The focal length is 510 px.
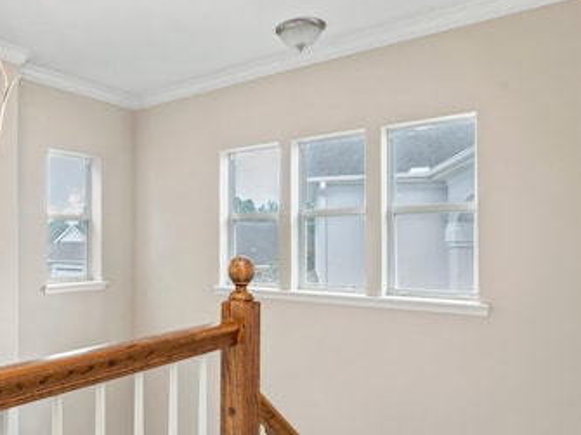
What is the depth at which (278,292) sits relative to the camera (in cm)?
355

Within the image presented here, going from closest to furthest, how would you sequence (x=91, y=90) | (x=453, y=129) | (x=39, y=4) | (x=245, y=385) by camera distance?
(x=245, y=385) → (x=39, y=4) → (x=453, y=129) → (x=91, y=90)

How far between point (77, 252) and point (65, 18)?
1.83m

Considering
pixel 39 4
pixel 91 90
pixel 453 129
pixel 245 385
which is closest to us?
pixel 245 385

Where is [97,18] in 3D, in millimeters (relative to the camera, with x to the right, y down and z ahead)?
(-1097, -1131, 2784)

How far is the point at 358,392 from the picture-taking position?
3.23 metres

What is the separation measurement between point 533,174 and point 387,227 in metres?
0.80

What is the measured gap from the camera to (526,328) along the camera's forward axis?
9.21 ft

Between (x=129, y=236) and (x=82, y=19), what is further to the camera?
(x=129, y=236)

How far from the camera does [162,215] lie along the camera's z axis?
4125 mm

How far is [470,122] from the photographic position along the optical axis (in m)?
3.09

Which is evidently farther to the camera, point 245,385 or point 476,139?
point 476,139

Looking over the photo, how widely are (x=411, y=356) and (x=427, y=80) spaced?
157 cm

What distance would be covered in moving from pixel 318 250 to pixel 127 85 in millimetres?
1980

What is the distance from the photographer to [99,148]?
397 centimetres

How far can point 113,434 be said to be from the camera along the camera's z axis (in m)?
3.85

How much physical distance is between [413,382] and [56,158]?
294 cm

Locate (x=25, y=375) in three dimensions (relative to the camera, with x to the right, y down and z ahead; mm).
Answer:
(-446, 266, 771)

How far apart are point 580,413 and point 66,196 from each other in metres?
3.47

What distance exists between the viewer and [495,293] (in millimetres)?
2885

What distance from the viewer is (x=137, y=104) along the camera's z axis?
14.0ft

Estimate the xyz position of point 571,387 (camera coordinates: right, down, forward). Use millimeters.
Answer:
(1305, 825, 2700)

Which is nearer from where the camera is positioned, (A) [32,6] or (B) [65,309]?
(A) [32,6]
